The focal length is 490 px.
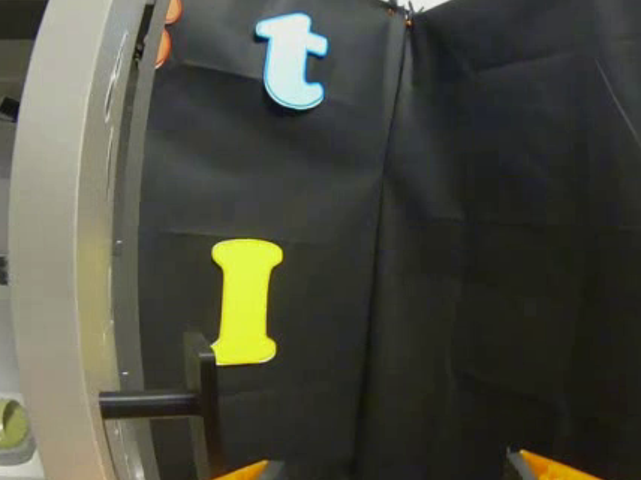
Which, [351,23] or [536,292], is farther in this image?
[351,23]

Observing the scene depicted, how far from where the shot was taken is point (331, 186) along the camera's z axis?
51.68 inches

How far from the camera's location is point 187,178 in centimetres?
111.5

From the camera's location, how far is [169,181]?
109.3 cm

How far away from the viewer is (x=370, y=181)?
1.374 m

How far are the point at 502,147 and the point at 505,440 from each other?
76.3cm

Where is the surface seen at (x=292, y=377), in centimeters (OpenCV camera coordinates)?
(-8.5, 43.8, 132.3)

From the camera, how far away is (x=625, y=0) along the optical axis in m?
0.673

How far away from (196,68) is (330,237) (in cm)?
61.6

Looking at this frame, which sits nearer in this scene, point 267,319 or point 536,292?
point 536,292

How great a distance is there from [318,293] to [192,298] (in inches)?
13.87

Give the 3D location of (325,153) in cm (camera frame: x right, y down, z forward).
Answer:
(1.0, -26.6, 129.3)

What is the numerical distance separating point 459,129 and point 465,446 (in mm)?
925

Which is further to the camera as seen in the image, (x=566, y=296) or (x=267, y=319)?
(x=267, y=319)

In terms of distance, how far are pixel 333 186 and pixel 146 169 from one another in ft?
1.647

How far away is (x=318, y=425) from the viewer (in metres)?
1.387

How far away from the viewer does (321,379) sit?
1373 millimetres

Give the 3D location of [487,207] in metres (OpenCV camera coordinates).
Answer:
(0.376, -0.088, 1.067)

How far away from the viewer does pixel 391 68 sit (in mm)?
1370

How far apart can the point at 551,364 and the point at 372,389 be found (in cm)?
66.0

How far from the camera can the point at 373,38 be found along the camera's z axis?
132.7 centimetres
